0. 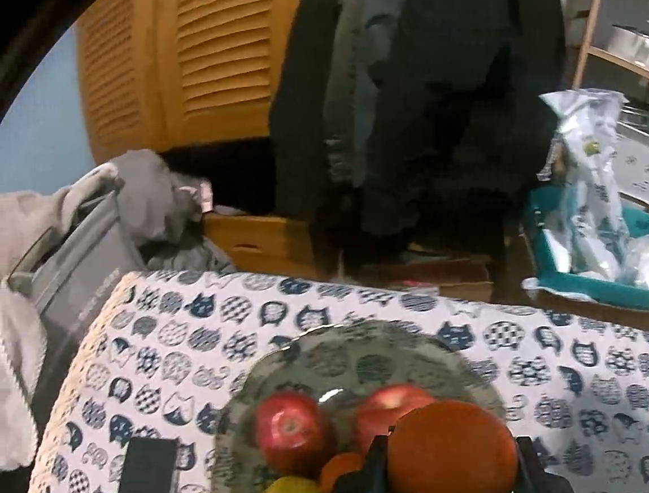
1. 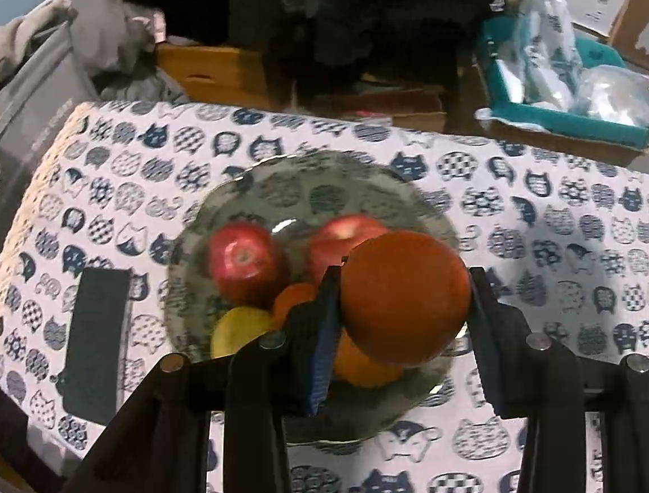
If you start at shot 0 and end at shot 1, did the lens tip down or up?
Down.

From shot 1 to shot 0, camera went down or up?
Up.

